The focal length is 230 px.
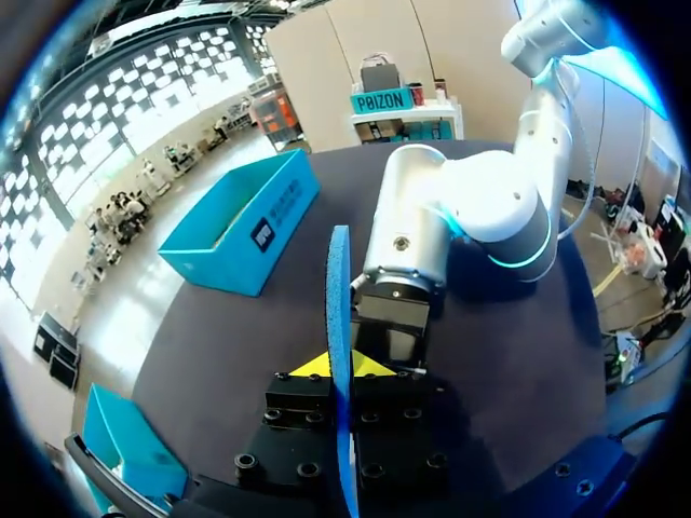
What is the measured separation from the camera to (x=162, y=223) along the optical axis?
12.396 feet

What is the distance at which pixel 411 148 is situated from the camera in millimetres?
266

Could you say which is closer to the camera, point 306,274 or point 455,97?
point 306,274

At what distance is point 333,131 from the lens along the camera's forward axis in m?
2.154

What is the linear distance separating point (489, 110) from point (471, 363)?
1840 mm

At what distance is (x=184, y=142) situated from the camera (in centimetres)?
551.8

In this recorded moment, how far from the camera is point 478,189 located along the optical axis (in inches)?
7.24

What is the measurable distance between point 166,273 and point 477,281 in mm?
3491

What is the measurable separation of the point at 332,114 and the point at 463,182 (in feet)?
7.605

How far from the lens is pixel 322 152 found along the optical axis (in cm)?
85.1

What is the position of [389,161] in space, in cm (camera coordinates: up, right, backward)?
(14.2, 6.2, -29.0)

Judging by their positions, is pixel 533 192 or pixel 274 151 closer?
pixel 533 192

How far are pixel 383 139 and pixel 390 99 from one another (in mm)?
315

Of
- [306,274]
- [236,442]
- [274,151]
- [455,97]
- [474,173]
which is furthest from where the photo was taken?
[274,151]

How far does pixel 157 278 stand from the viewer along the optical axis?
253.7cm

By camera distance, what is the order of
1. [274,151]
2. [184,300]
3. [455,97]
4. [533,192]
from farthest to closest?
1. [274,151]
2. [455,97]
3. [184,300]
4. [533,192]

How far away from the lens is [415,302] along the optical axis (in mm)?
207

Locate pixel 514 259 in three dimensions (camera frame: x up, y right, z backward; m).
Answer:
(0.005, 0.187, -0.200)

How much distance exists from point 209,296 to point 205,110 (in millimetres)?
8659

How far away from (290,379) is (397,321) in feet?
0.457

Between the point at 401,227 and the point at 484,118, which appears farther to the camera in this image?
the point at 484,118

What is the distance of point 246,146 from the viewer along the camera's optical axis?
16.074ft

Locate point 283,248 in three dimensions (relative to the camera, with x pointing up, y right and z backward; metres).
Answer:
(0.034, -0.137, -0.502)
